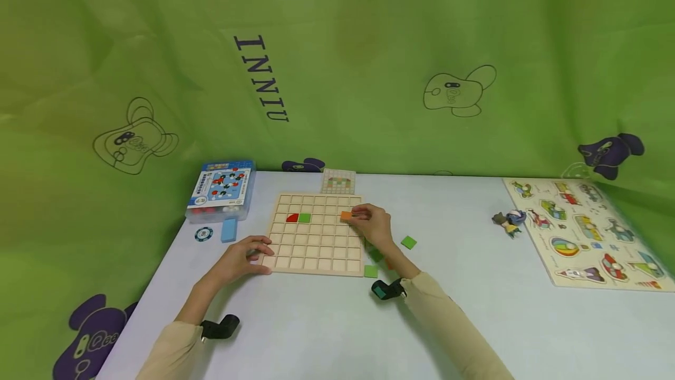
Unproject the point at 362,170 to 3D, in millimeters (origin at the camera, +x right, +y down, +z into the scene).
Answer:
(67, -60, 673)

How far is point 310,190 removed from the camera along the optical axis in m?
0.64

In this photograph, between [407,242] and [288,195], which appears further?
[288,195]

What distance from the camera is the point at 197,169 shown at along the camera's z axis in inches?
25.21

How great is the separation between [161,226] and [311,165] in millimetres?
377

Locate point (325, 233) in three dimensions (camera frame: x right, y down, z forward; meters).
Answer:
(-0.028, 0.109, 0.555)

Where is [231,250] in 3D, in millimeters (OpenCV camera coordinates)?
(-200, 125, 463)

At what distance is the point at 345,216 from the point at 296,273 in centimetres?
16.9

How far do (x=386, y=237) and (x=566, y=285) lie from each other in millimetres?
359

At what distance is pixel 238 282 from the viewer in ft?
1.59

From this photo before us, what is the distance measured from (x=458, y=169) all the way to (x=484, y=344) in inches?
17.43

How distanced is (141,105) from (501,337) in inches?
31.52

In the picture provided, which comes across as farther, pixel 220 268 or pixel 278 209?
pixel 278 209

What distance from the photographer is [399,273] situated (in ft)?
1.37

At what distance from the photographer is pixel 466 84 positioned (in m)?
0.42

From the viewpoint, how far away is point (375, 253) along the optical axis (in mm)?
520

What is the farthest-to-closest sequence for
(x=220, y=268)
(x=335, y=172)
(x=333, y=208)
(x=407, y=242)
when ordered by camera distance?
(x=335, y=172)
(x=333, y=208)
(x=407, y=242)
(x=220, y=268)

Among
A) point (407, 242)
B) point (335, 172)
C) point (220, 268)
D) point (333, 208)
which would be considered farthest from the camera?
point (335, 172)

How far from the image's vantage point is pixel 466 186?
0.63 meters

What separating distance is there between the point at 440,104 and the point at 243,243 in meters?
0.49

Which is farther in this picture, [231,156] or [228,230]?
[231,156]

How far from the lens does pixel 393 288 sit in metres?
0.42

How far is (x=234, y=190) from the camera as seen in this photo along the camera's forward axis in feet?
1.96
